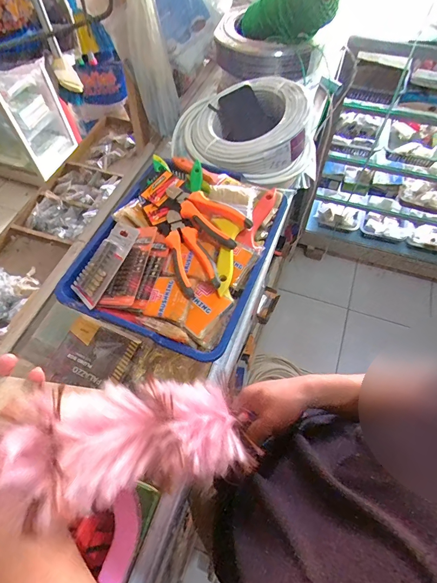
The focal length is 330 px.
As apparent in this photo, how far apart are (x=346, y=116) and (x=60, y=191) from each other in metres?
1.251

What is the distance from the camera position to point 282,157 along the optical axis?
0.600 m

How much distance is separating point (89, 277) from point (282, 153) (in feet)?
1.317

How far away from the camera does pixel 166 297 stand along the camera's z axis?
457 millimetres

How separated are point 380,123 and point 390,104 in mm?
208

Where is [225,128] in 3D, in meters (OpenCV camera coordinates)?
(0.019, -0.433, 0.868)

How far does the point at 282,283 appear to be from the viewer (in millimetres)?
1872

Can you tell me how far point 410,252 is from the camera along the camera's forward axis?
186.0cm

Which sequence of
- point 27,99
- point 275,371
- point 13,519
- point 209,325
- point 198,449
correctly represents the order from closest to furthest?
point 13,519
point 198,449
point 209,325
point 275,371
point 27,99

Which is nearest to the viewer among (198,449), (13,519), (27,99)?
(13,519)

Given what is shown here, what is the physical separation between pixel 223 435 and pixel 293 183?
22.39 inches

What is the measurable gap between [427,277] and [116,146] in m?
1.814

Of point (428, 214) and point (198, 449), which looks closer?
point (198, 449)

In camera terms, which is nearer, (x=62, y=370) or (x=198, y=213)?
(x=198, y=213)

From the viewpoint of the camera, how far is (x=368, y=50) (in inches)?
39.23

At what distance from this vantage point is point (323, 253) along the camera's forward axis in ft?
6.680

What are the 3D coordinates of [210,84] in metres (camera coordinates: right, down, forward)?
(-0.025, -0.625, 0.983)

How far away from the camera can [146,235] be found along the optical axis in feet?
1.622

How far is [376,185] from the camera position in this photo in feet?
5.243

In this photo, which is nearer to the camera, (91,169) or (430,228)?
(91,169)

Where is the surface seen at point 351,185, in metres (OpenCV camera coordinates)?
(0.679, -0.543, 1.664)

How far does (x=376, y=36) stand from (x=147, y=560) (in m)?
1.247

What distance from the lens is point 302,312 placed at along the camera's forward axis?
2.037 m
